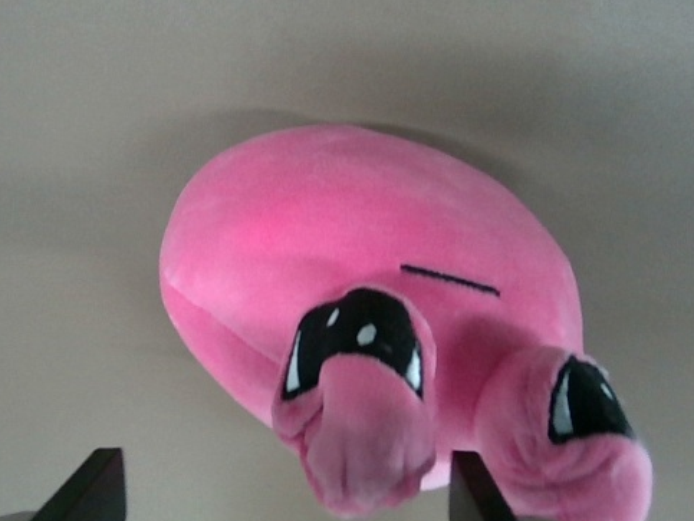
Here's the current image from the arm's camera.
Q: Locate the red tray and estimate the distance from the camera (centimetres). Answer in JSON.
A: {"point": null, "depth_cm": null}
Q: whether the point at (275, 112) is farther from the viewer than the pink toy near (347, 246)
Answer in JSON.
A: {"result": true}
